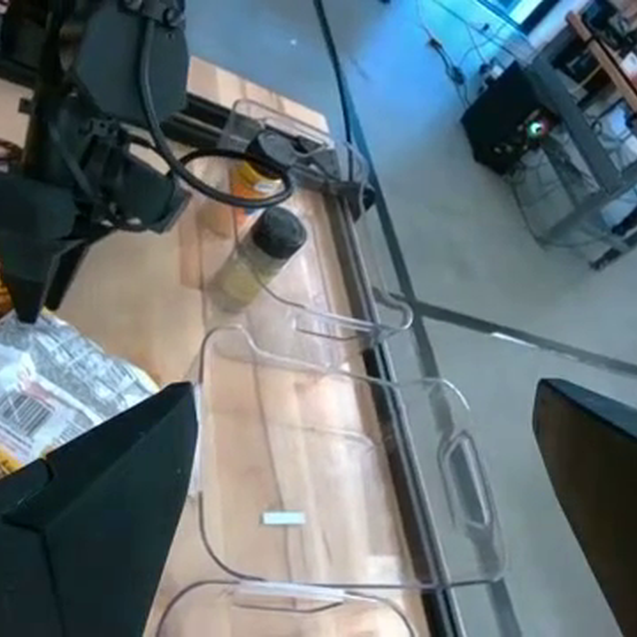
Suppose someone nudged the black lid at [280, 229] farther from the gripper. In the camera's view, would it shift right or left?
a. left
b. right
a. left
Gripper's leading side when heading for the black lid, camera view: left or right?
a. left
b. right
a. left
